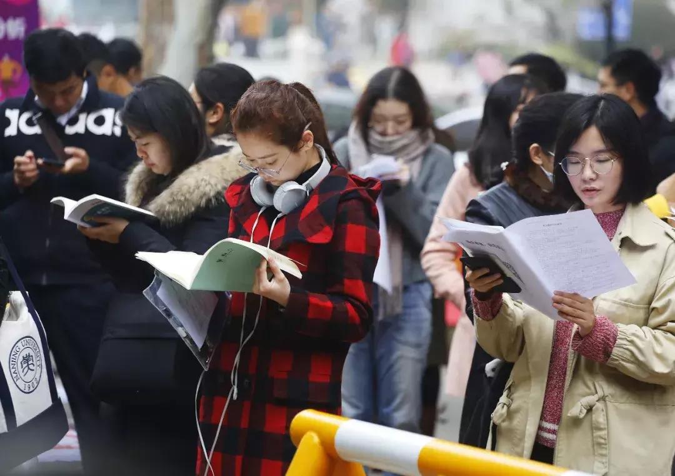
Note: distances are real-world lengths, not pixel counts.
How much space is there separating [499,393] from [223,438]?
2.98 ft

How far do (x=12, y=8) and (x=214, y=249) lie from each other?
8.67 m

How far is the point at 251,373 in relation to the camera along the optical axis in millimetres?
5961

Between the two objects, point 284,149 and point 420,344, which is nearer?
point 284,149

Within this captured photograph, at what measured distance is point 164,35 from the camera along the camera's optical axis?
27.0m

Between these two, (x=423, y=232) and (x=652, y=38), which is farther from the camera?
(x=652, y=38)

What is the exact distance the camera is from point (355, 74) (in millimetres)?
39844

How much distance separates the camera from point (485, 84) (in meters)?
37.4

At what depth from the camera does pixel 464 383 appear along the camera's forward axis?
8914mm

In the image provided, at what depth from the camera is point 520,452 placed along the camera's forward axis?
19.3 ft

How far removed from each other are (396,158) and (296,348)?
4.67m

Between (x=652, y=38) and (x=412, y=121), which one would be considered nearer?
(x=412, y=121)

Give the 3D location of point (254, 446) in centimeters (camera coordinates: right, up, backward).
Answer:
(-23, -58, -597)

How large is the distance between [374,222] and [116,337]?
53.6 inches

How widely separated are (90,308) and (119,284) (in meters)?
2.29

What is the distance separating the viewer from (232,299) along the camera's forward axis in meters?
6.13

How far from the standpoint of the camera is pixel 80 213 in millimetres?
6934

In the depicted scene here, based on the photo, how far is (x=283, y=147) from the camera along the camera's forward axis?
19.4ft

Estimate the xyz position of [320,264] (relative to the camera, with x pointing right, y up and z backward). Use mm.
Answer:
(-48, -74, -5941)

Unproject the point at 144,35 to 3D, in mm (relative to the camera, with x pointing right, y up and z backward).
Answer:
(-2454, 2574, -27219)

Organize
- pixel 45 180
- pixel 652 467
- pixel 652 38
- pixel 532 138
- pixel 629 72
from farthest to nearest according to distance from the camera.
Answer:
pixel 652 38
pixel 629 72
pixel 45 180
pixel 532 138
pixel 652 467

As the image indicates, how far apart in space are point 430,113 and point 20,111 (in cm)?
228

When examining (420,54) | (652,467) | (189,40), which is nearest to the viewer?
(652,467)
